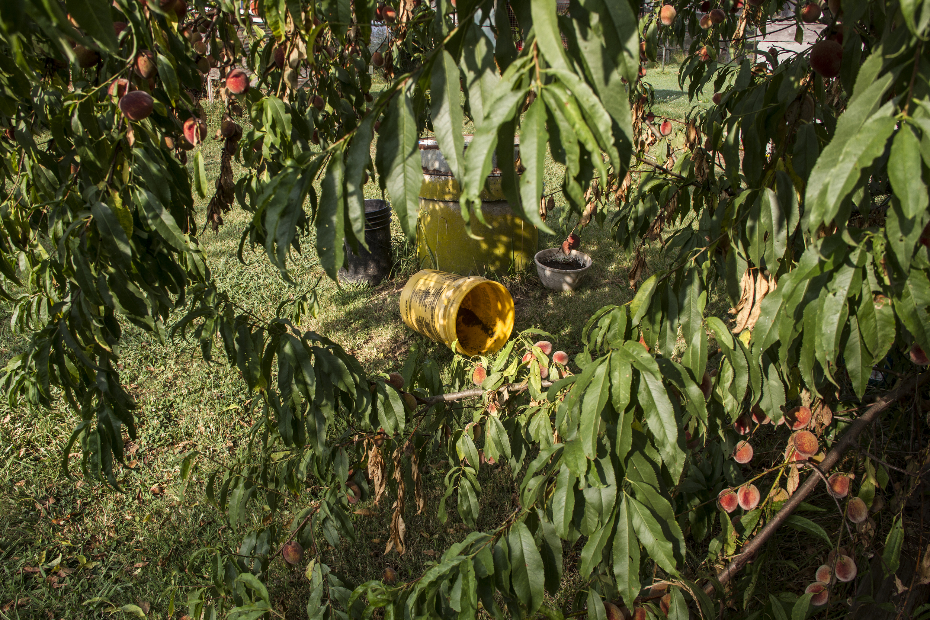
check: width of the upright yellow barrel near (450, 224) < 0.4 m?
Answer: No.
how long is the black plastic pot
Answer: Approx. 0.36 m.
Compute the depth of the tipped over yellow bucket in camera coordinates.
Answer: Approx. 2.59 m.
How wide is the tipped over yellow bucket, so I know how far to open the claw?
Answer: Approx. 0.27 m.
